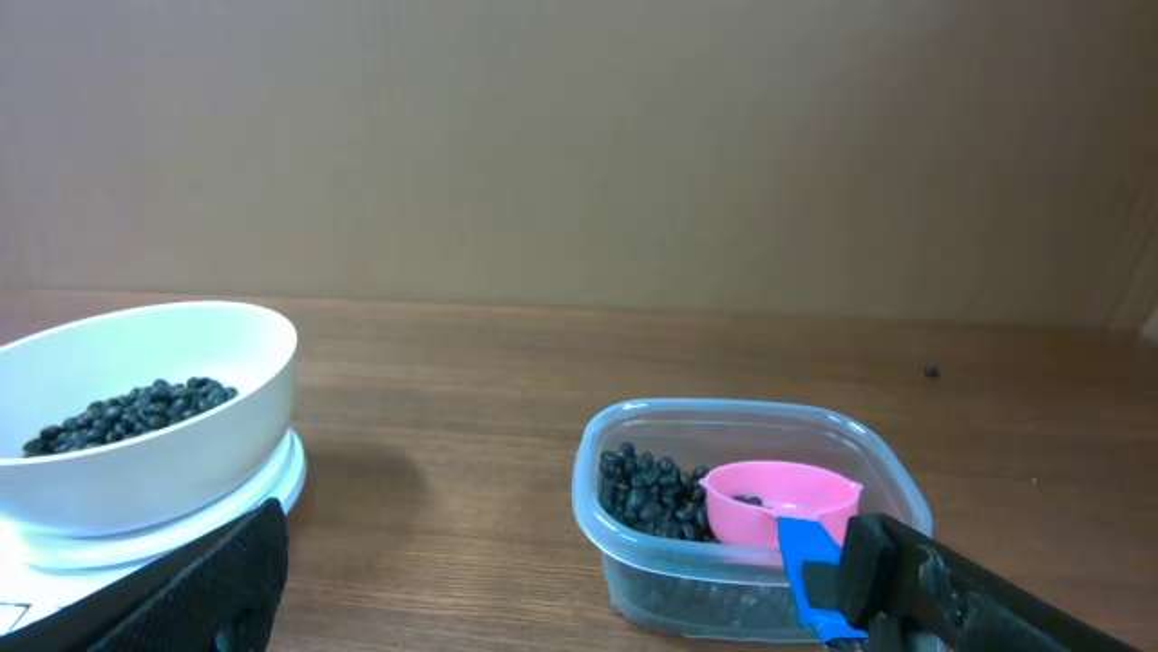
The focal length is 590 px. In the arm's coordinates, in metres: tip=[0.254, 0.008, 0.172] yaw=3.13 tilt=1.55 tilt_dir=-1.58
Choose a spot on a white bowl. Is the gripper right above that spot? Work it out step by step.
White bowl: pixel (105, 489)
Going straight down, the gripper lands: below the image
Gap right in the image ≈ -0.205 m
Gap up in the image ≈ 0.128 m
Image right, in the arm's axes = (cos(yaw), sin(yaw)) = (cos(3.13), sin(3.13)) = (-1.000, 0.012)
Image up, in the arm's axes = (-sin(yaw), cos(yaw)) = (-0.012, -1.000)
Move = gap right × image right + gap up × image up = -0.205 × (-1.000, 0.012) + 0.128 × (-0.012, -1.000) = (0.203, -0.130) m
Goal = tip + move = (0.254, 0.008) + (0.203, -0.130) = (0.457, -0.122) m
Distance to move = √(0.203² + (-0.130)²) = 0.241 m
Lined up (within 0.02 m)? 0.241 ≥ 0.02, so no
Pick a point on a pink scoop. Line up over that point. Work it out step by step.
Pink scoop: pixel (806, 491)
Going straight down, the gripper lands: below the image
Gap right in the image ≈ 0.126 m
Gap up in the image ≈ 0.177 m
Image right, in the arm's axes = (cos(yaw), sin(yaw)) = (cos(3.13), sin(3.13)) = (-1.000, 0.012)
Image up, in the arm's axes = (-sin(yaw), cos(yaw)) = (-0.012, -1.000)
Move = gap right × image right + gap up × image up = 0.126 × (-1.000, 0.012) + 0.177 × (-0.012, -1.000) = (-0.128, -0.175) m
Goal = tip + move = (0.254, 0.008) + (-0.128, -0.175) = (0.126, -0.167) m
Distance to move = √((-0.128)² + (-0.175)²) = 0.217 m
Lined up before the move (within 0.02 m)? 0.217 ≥ 0.02, so no
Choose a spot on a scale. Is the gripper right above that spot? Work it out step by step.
Scale: pixel (58, 569)
Going straight down, the gripper lands: below the image
Gap right in the image ≈ -0.248 m
Gap up in the image ≈ 0.130 m
Image right, in the arm's axes = (cos(yaw), sin(yaw)) = (cos(3.13), sin(3.13)) = (-1.000, 0.012)
Image up, in the arm's axes = (-sin(yaw), cos(yaw)) = (-0.012, -1.000)
Move = gap right × image right + gap up × image up = -0.248 × (-1.000, 0.012) + 0.130 × (-0.012, -1.000) = (0.246, -0.133) m
Goal = tip + move = (0.254, 0.008) + (0.246, -0.133) = (0.500, -0.125) m
Distance to move = √(0.246² + (-0.133)²) = 0.280 m
Lined up (within 0.02 m)? 0.280 ≥ 0.02, so no
